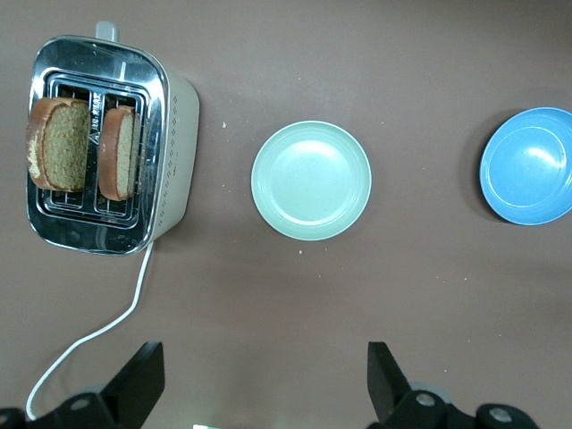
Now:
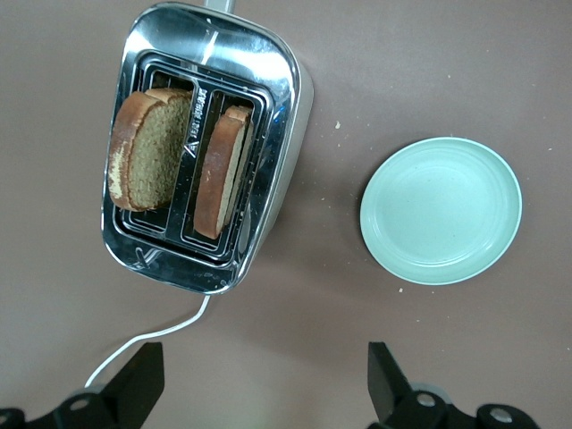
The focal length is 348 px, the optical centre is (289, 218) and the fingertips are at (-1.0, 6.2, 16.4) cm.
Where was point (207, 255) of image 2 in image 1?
[118, 220]
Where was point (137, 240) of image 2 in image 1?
[59, 218]
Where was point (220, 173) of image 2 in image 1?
[112, 145]
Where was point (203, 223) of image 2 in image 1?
[106, 187]
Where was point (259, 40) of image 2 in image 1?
[132, 55]
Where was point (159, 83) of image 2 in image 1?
[64, 95]
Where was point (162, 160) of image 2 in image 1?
[72, 151]
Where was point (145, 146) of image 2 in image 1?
[55, 136]
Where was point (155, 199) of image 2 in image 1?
[71, 183]
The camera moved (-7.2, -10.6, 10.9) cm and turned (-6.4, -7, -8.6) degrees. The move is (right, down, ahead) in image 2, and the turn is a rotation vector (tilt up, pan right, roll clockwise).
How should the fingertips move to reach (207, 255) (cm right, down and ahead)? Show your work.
In image 1: (118, 220)
Lens distortion: small
With the camera's turn undone = (118, 220) rotated by (6.4, 7, 8.6) degrees = (171, 160)
Parallax in y = 160 - 255 = -95 px
Pixels from centre = 160 - 218 = -58 px
Depth = (focal length · move down - pixels from centre · move ahead) / parallax = (348 · (-10.6) - (-58) · 10.9) / (-95) = (-3688.8 - (-632.2)) / (-95) = -3056.6 / (-95) = 32.2 cm
Right of the camera = (x - centre x) · depth / focal length = (207 - 289) · 32.2 / 348 = -7.6 cm
Down from the camera = (y - centre y) · depth / focal length = (255 - 218) · 32.2 / 348 = 3.4 cm
From the fingertips = (right, down, depth) - fingertips = (-7.6, 3.4, 32.2) - (-1.0, 6.2, 16.4) = (-6.6, -2.8, 15.8) cm
Would closing now pinch that exact spot? no
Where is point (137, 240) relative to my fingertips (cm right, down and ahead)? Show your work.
In image 1: (59, 218)
Lens distortion: small
With the camera's turn undone = (59, 218) rotated by (6.4, 7, 8.6) degrees = (119, 151)
Parallax in y = 151 - 240 = -89 px
Pixels from centre = 151 - 218 = -67 px
Depth = (focal length · move down - pixels from centre · move ahead) / parallax = (348 · (-10.6) - (-67) · 10.9) / (-89) = (-3688.8 - (-730.3)) / (-89) = -2958.5 / (-89) = 33.2 cm
Right of the camera = (x - centre x) · depth / focal length = (137 - 289) · 33.2 / 348 = -14.5 cm
Down from the camera = (y - centre y) · depth / focal length = (240 - 218) · 33.2 / 348 = 2.1 cm
From the fingertips = (right, down, depth) - fingertips = (-14.5, 2.1, 33.2) - (-1.0, 6.2, 16.4) = (-13.5, -4.1, 16.8) cm
Would closing now pinch that exact spot? no
